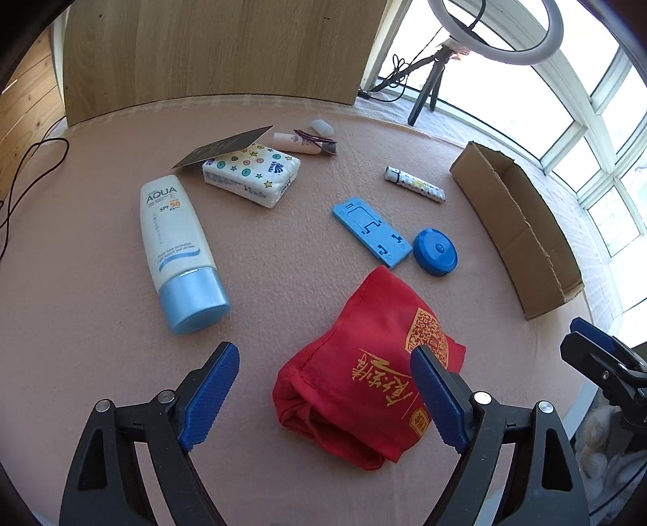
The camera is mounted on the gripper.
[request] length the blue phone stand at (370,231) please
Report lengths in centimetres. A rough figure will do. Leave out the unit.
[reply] 8
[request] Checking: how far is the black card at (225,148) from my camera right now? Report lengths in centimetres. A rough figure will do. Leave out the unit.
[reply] 19
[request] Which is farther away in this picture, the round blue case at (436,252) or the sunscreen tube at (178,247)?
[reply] round blue case
